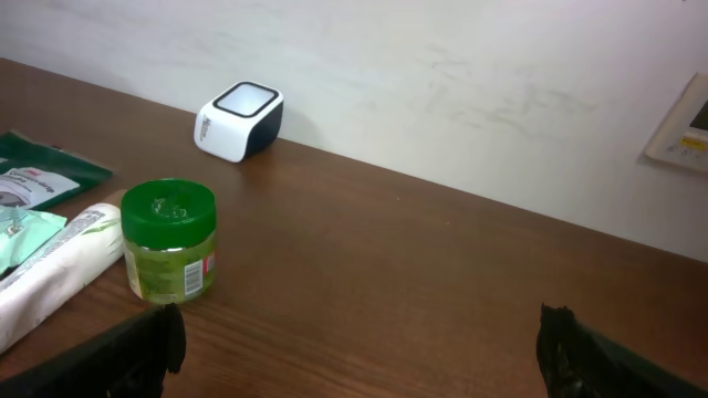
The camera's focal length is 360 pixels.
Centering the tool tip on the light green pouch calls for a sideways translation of 246mm left.
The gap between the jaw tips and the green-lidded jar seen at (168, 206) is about 221mm.
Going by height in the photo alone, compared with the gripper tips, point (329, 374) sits lower.
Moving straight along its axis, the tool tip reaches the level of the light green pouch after 163mm.
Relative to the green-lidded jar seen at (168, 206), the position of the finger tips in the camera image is lower.
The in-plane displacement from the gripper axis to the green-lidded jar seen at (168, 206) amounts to 137mm left and 45mm down.
